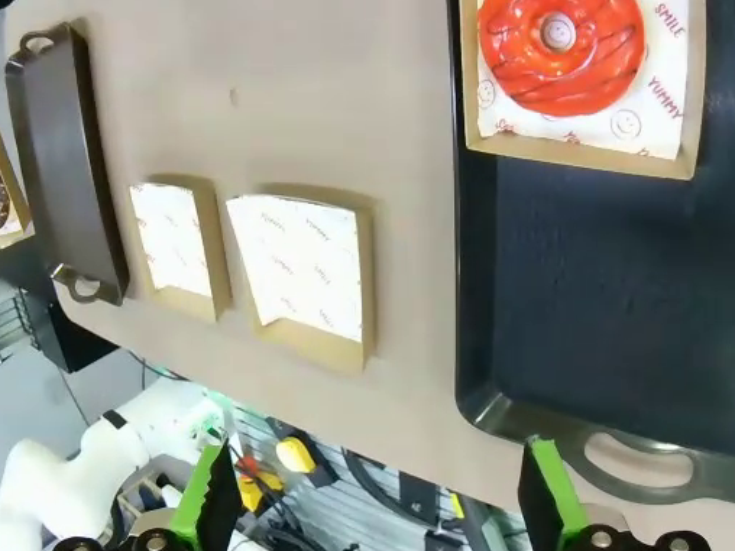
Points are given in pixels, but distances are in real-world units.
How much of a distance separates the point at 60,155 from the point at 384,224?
0.558 m

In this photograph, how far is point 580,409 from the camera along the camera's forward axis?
353mm

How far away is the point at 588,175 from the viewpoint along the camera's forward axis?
11.56 inches

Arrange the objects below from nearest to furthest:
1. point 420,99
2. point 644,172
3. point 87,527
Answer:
point 644,172
point 420,99
point 87,527

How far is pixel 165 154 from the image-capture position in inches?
20.67

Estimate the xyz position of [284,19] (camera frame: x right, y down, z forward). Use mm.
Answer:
(-65, -204, 380)

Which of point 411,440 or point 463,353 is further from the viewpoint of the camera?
point 411,440

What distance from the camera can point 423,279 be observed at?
1.310 ft

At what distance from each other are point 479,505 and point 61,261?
767 millimetres

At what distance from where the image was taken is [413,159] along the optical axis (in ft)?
1.200

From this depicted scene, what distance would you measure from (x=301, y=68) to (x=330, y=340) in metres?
0.239

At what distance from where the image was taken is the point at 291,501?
930 millimetres

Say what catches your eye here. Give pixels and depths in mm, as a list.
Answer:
- red donut (563, 31): 239 mm

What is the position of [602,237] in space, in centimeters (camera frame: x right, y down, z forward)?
(14.5, -2.5, 30.2)

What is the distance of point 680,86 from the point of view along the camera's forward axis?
0.767ft

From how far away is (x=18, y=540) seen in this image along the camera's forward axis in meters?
0.572

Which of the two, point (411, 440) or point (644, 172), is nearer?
point (644, 172)

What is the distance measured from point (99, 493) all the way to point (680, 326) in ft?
2.763
